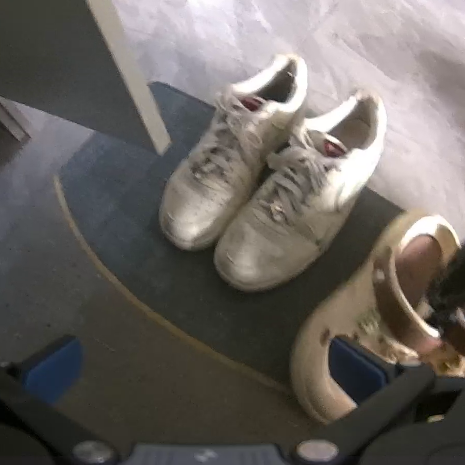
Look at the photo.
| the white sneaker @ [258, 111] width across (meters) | 0.081 |
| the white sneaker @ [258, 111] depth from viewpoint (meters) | 0.425 |
